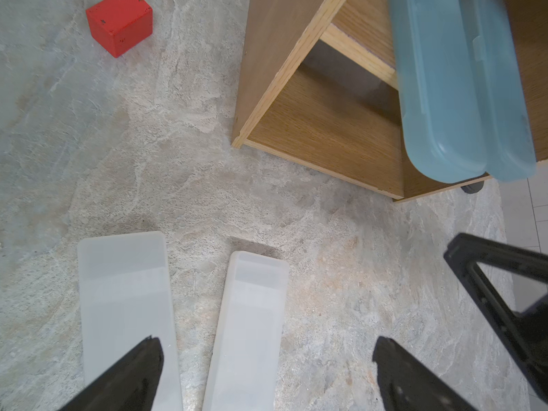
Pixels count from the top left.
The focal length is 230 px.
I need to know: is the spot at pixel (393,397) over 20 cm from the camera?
No.
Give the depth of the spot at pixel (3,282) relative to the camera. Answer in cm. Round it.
About 17 cm.
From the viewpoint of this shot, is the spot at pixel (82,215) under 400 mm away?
Yes.
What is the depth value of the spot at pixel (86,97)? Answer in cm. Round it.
About 23 cm.
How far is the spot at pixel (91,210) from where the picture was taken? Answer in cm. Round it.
About 21 cm.
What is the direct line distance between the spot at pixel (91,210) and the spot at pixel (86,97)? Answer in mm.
About 107 mm.
